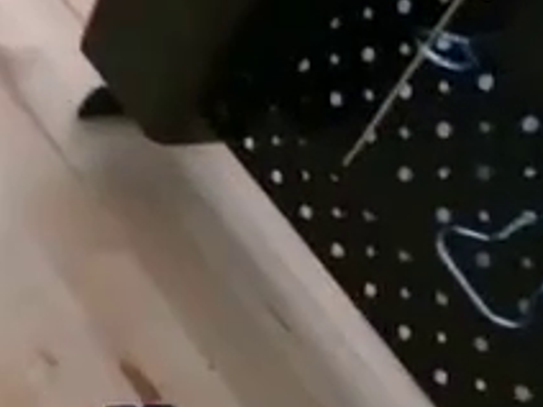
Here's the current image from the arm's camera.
The spot at pixel <508, 395> lies at roughly 37.3 centimeters from the camera.
Between the spot at pixel <3, 287> and the spot at pixel <370, 364>, the one that comes first in depth is the spot at pixel <3, 287>.
Relative to the camera, the spot at pixel <405, 75> sits at a depth of 37.7 centimeters.
In this image, the depth of the spot at pixel <195, 31> is roughly 35.8 centimeters.
The straight-line distance between the spot at pixel <382, 323> and the spot at pixel <308, 354> is 3.7 centimeters.
